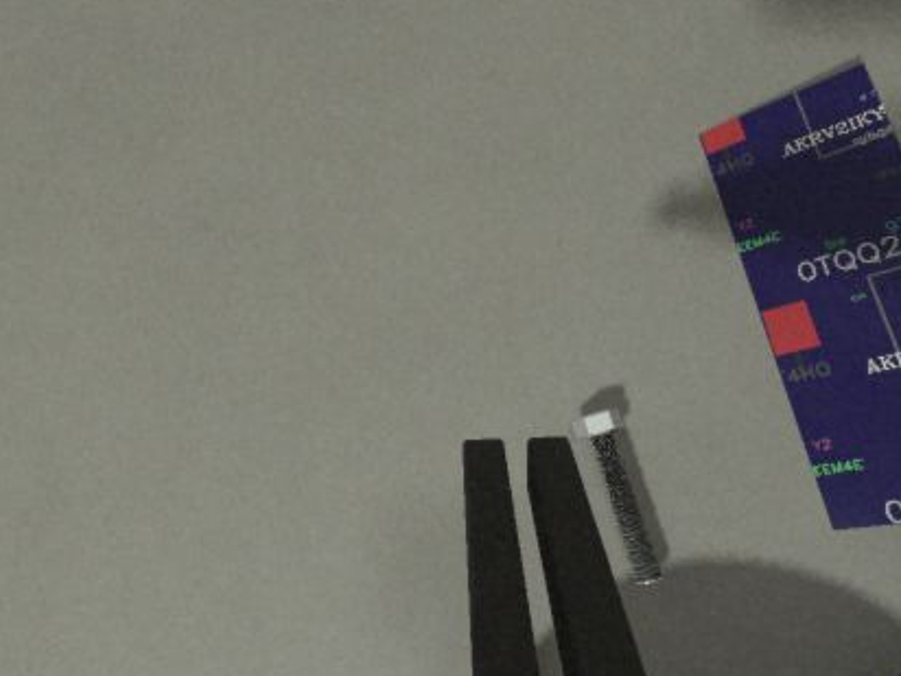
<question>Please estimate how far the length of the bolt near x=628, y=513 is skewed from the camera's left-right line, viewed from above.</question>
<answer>about 75°</answer>
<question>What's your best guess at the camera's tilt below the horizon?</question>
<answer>about 75°</answer>
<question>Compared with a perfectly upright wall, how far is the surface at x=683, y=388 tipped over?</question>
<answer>about 90°</answer>
